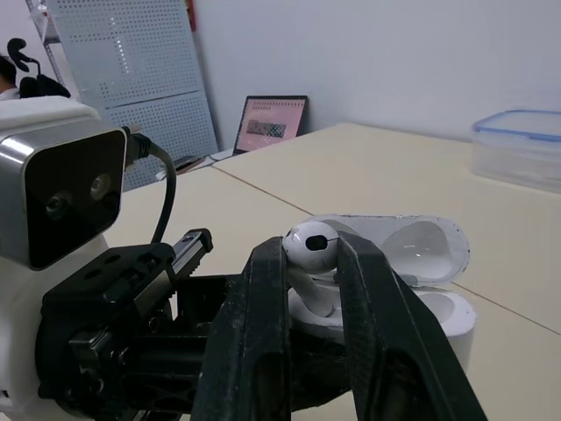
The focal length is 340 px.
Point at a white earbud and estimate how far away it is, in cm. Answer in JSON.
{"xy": [310, 243], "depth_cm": 9.3}
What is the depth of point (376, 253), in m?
0.078
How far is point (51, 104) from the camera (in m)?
0.103
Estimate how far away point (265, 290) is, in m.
0.070
